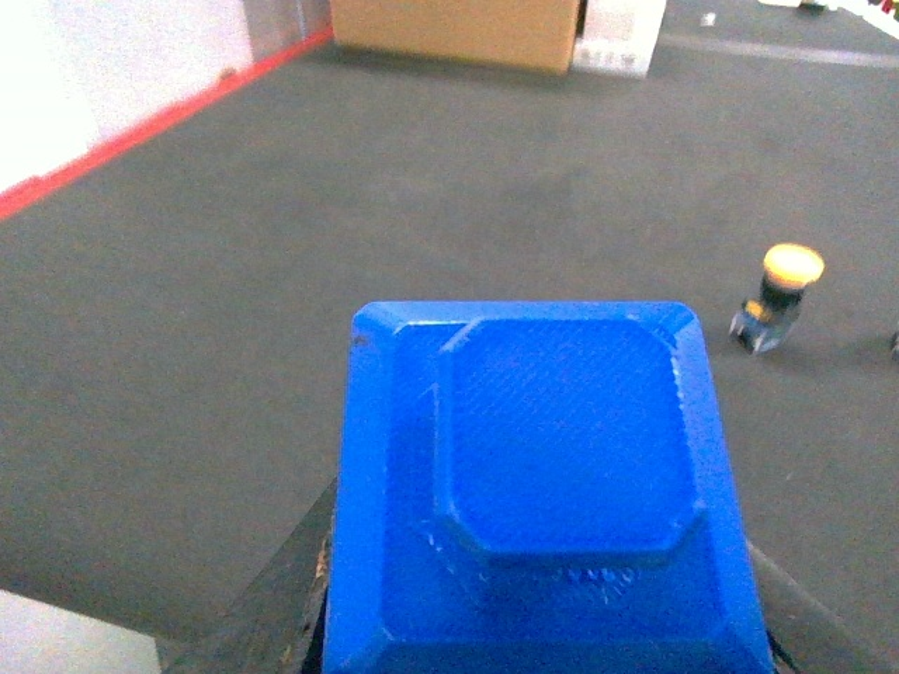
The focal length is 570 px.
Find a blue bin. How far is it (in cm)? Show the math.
Position in the image: (538, 513)
Opposite edges: (339, 487), (733, 487)
Size in the image = 733 − 339 = 394 px
True size ≈ 4.4 cm
Depth = focal length × true size ÷ size in the image = 570 × 4.4 ÷ 394 = 6.4 cm
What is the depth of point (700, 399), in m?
0.065
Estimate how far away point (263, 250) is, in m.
0.545
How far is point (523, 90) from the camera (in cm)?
91.1
